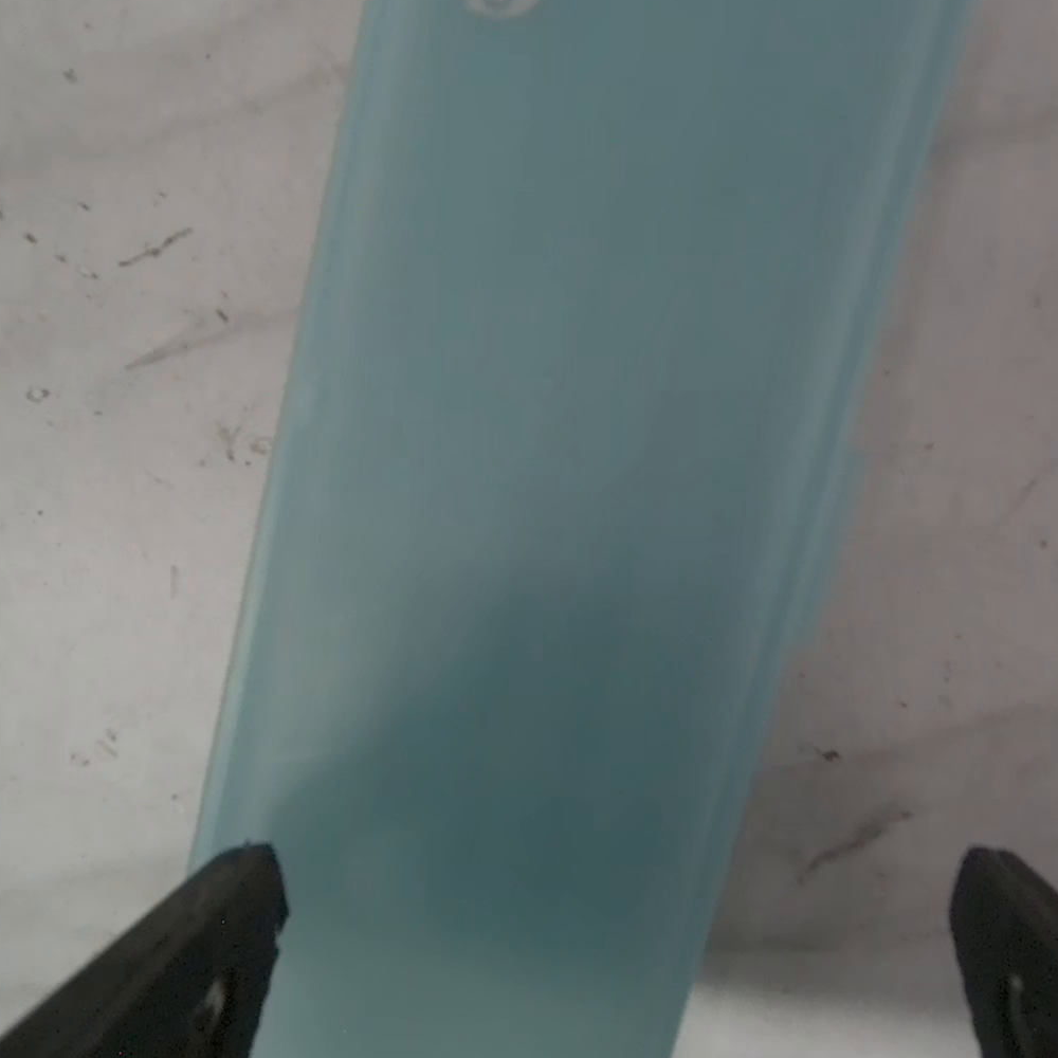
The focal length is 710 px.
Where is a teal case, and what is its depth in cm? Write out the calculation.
Pixel: (655, 53)
Edge pixels: (284, 411), (840, 528)
Apparent span = sqrt((840 - 284)**2 + (528 - 411)**2) = 568 px
Physical span ~ 8.6 cm
Distance = focal length * physical span / apparent span = 710 * 8.6 / 568 = 10.8 cm
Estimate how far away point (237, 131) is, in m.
0.111
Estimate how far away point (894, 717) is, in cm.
10.7
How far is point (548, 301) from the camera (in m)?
0.104
